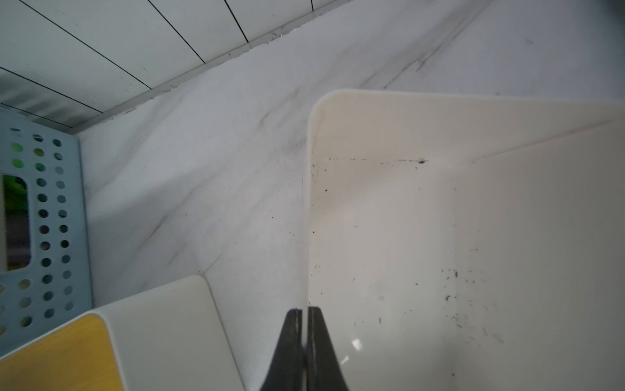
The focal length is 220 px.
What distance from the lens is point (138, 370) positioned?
0.419 ft

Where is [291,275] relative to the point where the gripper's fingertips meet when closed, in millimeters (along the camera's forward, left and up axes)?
(105, 13, -18)

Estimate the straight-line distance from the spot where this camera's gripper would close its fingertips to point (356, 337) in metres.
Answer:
0.102

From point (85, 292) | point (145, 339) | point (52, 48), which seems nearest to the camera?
point (145, 339)

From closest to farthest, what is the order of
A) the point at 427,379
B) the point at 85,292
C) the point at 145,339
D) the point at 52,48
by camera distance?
the point at 145,339 < the point at 427,379 < the point at 52,48 < the point at 85,292

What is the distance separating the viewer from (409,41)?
201mm

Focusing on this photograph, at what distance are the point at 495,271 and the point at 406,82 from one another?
15.6 centimetres

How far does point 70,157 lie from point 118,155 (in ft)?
0.171

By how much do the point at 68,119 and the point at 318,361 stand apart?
1.321 feet

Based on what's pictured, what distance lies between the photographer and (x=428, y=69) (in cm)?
19.5

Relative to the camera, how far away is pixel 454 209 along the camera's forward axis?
174 millimetres

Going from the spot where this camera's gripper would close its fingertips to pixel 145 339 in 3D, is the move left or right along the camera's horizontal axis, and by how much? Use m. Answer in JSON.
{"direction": "left", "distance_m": 0.103}

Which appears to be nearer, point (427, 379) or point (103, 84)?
point (427, 379)

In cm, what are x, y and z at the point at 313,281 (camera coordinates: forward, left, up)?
(17.8, -0.8, -6.5)

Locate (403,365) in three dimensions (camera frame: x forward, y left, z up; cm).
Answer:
(17.1, -7.7, -12.4)

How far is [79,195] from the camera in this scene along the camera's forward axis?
0.804 feet

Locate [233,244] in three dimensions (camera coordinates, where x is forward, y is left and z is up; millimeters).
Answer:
(214, 69, -45)

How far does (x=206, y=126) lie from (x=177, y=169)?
0.173 ft

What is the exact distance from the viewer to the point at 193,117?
0.236 metres

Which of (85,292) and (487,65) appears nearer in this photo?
(487,65)

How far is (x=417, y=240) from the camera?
17.4 cm

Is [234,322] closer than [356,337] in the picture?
No

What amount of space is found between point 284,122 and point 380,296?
169 millimetres

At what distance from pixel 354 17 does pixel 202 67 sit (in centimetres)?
17.4

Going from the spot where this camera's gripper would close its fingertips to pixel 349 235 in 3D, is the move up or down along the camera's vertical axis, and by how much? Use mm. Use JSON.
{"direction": "up", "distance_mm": 21}

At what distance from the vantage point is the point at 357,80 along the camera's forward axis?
20.7 centimetres

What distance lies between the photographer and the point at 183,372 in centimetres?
15.6
